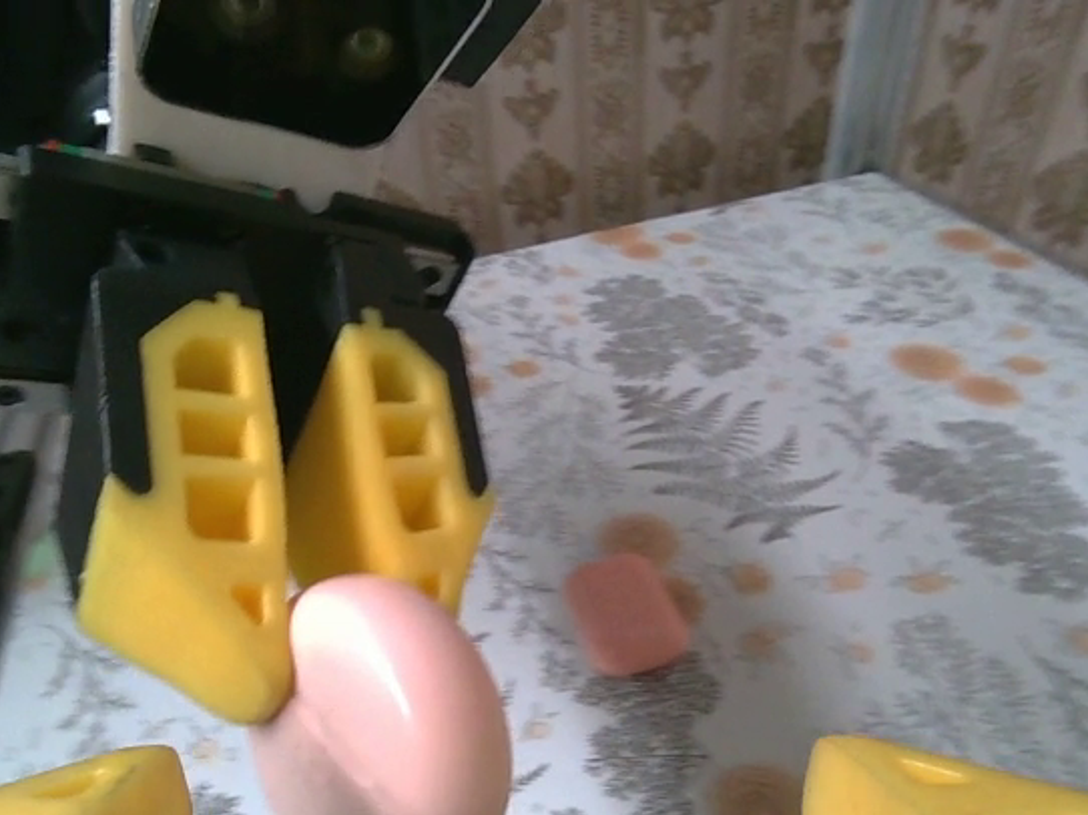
Which side of the salmon rounded-rectangle block @ (631, 627), right or left as the camera sees it, would you poke so that it slides farther from the pale pink round disc @ (386, 761)?
Options: right | left
left

Scanning the photo from the right edge inward, does the salmon rounded-rectangle block @ (631, 627) show up earlier than the pale pink round disc @ (386, 761)?
Options: yes | no
yes

Would it be correct to say the pale pink round disc @ (386, 761) sits farther from the lens than the salmon rounded-rectangle block @ (631, 627)?
Options: yes | no
no

Making a collage where they overlap and the real depth order is kept, which of the pale pink round disc @ (386, 761) or the salmon rounded-rectangle block @ (631, 627) goes behind?
Options: the pale pink round disc | the salmon rounded-rectangle block
the salmon rounded-rectangle block

